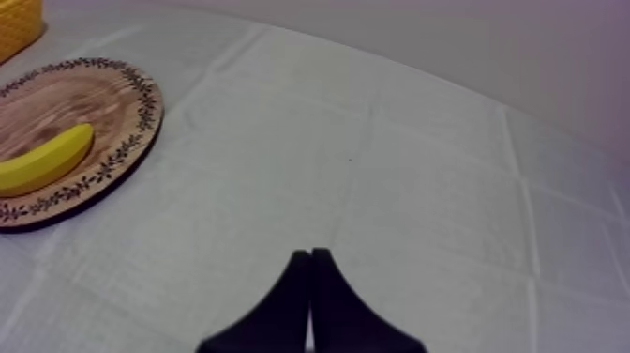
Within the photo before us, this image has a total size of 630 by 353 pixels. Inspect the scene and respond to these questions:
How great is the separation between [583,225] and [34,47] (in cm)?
88.4

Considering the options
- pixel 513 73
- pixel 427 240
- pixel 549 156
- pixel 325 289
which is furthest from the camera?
pixel 513 73

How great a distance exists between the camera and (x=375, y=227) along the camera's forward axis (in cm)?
34.3

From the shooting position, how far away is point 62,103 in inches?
13.98

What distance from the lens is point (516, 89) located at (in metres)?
0.585

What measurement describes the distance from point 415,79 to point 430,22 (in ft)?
0.345

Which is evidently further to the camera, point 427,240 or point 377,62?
point 377,62

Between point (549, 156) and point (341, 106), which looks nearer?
point (341, 106)

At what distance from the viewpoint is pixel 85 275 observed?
237 mm

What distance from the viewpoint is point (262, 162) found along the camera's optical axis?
371mm

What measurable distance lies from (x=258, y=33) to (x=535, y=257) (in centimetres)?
53.1

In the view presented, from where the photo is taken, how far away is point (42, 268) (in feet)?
0.745

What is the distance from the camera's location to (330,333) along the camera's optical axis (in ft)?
0.220

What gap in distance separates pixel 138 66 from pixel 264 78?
0.182 meters

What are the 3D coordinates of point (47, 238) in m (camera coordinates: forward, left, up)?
(0.245, 0.240, -0.053)

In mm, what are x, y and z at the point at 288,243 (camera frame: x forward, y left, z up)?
(310, 32, -56)

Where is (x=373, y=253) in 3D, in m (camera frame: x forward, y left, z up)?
(0.323, -0.043, -0.068)

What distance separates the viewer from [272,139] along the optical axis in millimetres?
401

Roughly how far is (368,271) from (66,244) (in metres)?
0.265

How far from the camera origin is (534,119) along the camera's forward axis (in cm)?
58.9

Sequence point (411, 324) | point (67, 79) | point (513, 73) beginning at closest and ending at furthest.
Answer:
1. point (411, 324)
2. point (67, 79)
3. point (513, 73)

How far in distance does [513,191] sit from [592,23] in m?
0.385
